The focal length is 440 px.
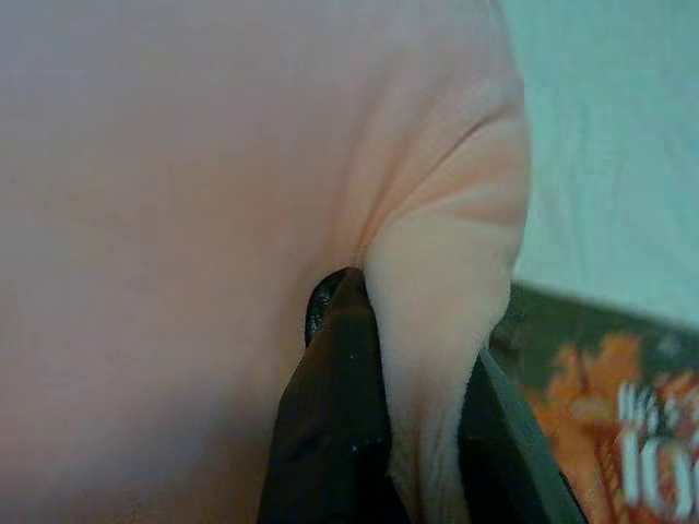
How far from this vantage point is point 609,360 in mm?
196

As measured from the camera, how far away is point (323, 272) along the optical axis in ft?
0.321

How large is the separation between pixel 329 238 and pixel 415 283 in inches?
1.25

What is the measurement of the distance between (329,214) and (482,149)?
0.124 feet

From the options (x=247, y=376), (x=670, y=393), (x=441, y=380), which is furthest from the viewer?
(x=670, y=393)

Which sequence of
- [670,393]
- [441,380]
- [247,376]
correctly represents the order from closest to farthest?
[441,380] → [247,376] → [670,393]

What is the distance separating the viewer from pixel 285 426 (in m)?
0.062

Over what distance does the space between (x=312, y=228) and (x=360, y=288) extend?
0.027m

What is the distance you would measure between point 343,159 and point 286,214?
18 millimetres

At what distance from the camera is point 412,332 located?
6.5cm

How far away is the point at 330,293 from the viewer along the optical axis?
89 mm

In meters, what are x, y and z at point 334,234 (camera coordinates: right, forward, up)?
(-0.003, 0.099, 0.005)

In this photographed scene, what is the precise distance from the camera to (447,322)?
65mm

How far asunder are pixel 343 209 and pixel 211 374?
44mm

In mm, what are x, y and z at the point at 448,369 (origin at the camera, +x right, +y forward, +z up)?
(14, 61, -15)

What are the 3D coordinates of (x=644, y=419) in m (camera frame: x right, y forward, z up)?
(0.123, 0.184, -0.068)

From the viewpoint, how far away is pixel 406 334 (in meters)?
0.065

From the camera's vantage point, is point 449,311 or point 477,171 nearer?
point 449,311

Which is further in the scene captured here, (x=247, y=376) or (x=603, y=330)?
(x=603, y=330)

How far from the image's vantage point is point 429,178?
0.304 feet

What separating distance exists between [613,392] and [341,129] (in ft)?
0.555

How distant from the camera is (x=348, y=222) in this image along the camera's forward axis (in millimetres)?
98

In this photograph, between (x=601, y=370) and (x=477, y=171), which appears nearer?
(x=477, y=171)
